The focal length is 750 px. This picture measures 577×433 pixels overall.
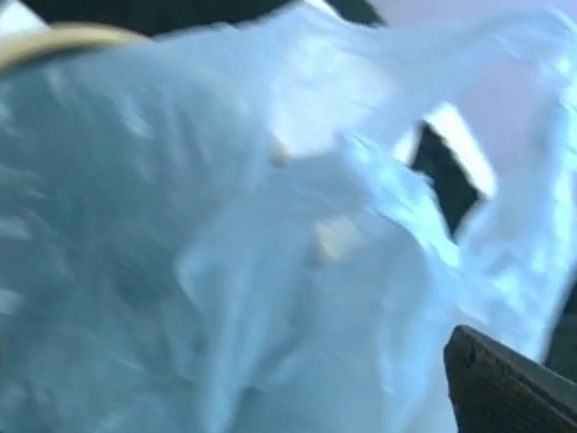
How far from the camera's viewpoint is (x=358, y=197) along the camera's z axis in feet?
0.721

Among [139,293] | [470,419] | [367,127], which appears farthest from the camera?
[139,293]

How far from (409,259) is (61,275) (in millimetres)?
151

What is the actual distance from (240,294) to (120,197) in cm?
6.9

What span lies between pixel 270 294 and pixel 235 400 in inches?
1.54

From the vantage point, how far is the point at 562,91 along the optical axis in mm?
225

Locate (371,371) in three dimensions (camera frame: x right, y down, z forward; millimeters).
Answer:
(24, 46, 224)

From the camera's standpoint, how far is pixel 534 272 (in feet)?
0.706

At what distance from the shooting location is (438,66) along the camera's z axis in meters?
0.254

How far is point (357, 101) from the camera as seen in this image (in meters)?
0.264

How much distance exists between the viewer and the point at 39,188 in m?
0.295

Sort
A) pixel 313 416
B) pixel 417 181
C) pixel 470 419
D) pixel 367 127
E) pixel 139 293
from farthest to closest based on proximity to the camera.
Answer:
1. pixel 139 293
2. pixel 367 127
3. pixel 313 416
4. pixel 417 181
5. pixel 470 419

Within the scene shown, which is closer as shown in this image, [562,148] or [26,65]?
[562,148]

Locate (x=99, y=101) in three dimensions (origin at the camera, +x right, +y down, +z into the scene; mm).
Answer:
(-70, -42, 273)

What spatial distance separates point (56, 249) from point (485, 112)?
2.240 feet

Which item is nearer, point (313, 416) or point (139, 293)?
point (313, 416)

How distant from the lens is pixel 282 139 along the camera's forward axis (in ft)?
0.848

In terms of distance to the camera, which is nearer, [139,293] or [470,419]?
[470,419]

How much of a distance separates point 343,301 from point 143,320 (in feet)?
0.283

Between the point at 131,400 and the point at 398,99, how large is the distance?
0.143 metres

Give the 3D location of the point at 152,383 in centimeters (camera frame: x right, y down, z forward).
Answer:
(-5.0, 6.1, 27.0)

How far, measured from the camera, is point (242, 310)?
246mm

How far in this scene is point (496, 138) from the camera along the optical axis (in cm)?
88.1
